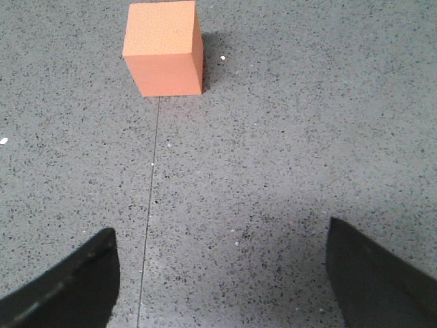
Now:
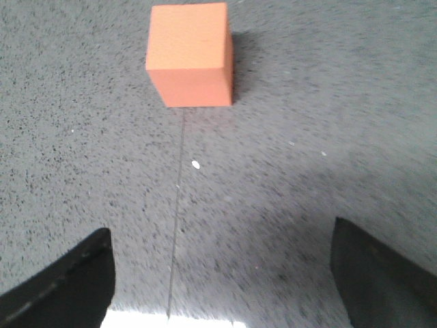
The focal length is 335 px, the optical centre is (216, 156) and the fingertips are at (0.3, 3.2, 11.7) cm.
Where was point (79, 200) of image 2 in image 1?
[59, 180]
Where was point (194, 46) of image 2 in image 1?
[167, 36]
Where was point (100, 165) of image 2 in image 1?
[80, 149]
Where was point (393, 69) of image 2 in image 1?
[343, 60]
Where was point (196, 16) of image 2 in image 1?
[169, 11]
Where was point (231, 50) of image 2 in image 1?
[202, 46]
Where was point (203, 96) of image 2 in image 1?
[176, 83]
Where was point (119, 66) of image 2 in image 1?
[99, 63]
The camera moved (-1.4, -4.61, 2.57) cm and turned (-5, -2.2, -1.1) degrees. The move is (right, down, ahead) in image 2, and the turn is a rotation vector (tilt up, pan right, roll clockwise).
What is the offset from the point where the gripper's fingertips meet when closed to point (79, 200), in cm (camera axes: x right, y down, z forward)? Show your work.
In image 1: (59, 180)
Lens distortion: small
With the camera's turn undone = (59, 180) rotated by (5, 2.2, 1.1) degrees = (75, 148)
Parallax in y = 148 - 200 = -52 px
Pixels from centre = 148 - 156 = -8 px
Depth = (focal length * move down - pixels from centre * move ahead) / parallax = (335 * (-4.61) - (-8) * 2.57) / (-52) = (-1544.35 - (-20.56)) / (-52) = -1523.79 / (-52) = 29.3 cm
Right of the camera = (x - centre x) * depth / focal length = (79 - 216) * 29.3 / 335 = -12.0 cm
Down from the camera = (y - centre y) * depth / focal length = (200 - 156) * 29.3 / 335 = 3.8 cm
From the fingertips = (right, down, depth) - fingertips = (-12.0, 3.8, 29.3) - (0.3, 3.2, 11.7) = (-12.3, 0.6, 17.6) cm
Between the fingers? no
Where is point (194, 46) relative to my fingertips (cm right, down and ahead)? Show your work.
In image 1: (167, 36)
Lens distortion: small
With the camera's turn undone = (167, 36) rotated by (5, 2.2, 1.1) degrees = (181, 2)
Parallax in y = 2 - 46 = -44 px
Pixels from centre = 2 - 156 = -154 px
Depth = (focal length * move down - pixels from centre * move ahead) / parallax = (335 * (-4.61) - (-154) * 2.57) / (-44) = (-1544.35 - (-395.78)) / (-44) = -1148.57 / (-44) = 26.1 cm
Right of the camera = (x - centre x) * depth / focal length = (194 - 216) * 26.1 / 335 = -1.7 cm
Down from the camera = (y - centre y) * depth / focal length = (46 - 156) * 26.1 / 335 = -8.6 cm
From the fingertips = (right, down, depth) - fingertips = (-1.7, -8.6, 26.1) - (0.3, 3.2, 11.7) = (-2.0, -11.8, 14.4) cm
Between the fingers? no
